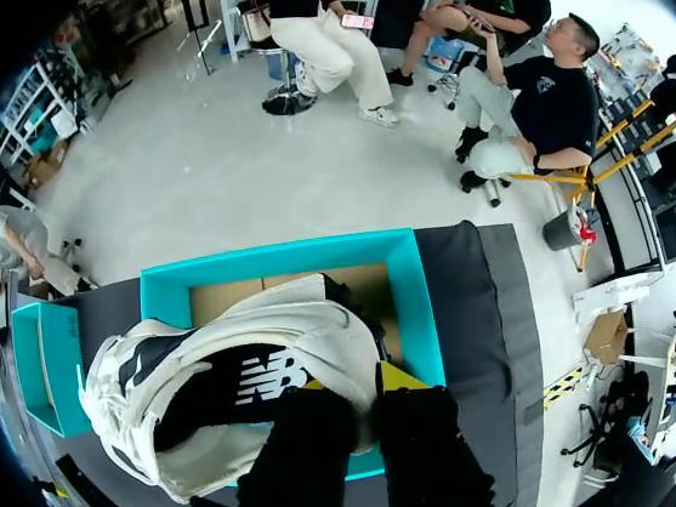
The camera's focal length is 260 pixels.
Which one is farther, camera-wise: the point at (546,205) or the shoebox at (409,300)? The more distant is the point at (546,205).
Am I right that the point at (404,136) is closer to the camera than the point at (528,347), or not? No
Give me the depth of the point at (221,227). Somewhere near 128 cm.
